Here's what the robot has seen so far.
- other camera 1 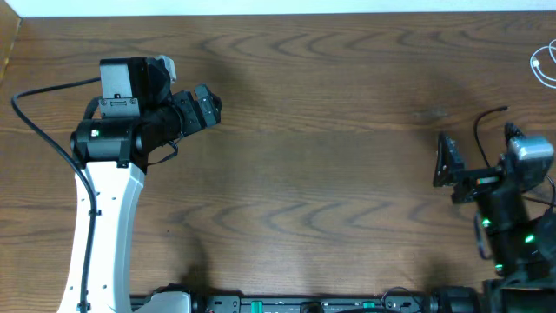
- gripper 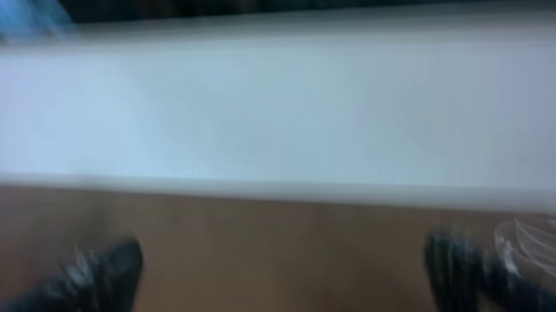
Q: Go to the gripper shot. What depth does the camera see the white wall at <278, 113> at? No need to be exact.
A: About 62 cm.
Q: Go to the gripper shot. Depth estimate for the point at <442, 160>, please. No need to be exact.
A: About 62 cm.
